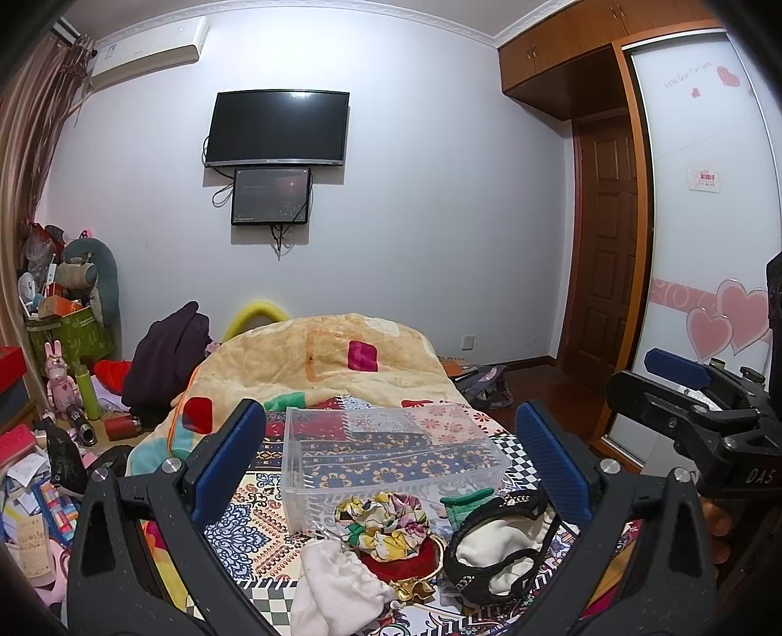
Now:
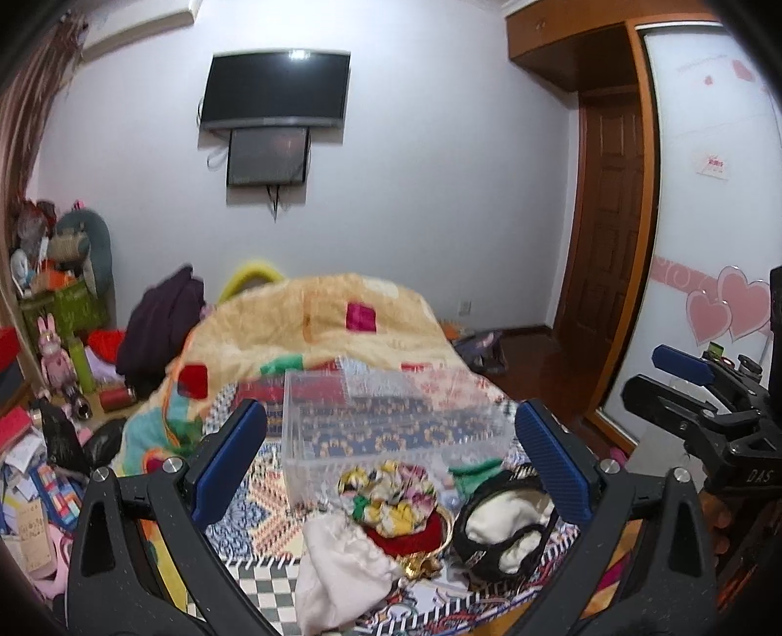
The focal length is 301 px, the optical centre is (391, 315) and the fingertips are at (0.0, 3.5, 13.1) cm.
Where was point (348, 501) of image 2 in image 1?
[343, 528]
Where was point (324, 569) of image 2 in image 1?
[320, 590]
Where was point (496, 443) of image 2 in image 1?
[493, 474]
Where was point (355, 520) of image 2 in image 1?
[350, 547]
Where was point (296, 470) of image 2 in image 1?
[296, 499]
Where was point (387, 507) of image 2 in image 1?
[381, 535]
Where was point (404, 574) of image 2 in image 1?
[397, 597]
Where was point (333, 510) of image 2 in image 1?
[329, 537]
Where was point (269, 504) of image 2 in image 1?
[269, 530]
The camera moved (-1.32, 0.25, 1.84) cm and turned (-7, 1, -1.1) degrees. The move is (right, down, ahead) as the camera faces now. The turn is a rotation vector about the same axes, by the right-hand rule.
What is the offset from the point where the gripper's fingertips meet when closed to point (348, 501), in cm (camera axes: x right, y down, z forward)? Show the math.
In image 1: (343, 528)
Lens distortion: too large to triangulate
Depth ≈ 23.2 cm
Right of the camera ≈ -3.9 cm
Down from the camera ≈ 16.7 cm
Offset = (right, down, depth) - fingertips = (-3.9, 16.7, 23.2) - (0.0, 3.5, 13.1) = (-3.9, 13.2, 10.1) cm
Would the fingertips close on that exact spot? no
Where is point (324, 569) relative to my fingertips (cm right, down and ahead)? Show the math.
In image 1: (320, 590)
Lens distortion: too large to triangulate
Depth ≈ 16.5 cm
Right of the camera ≈ -5.1 cm
Down from the camera ≈ 19.4 cm
Offset = (right, down, depth) - fingertips = (-5.1, 19.4, 16.5) - (0.0, 3.5, 13.1) = (-5.1, 15.9, 3.4) cm
Would the fingertips close on that exact spot? no
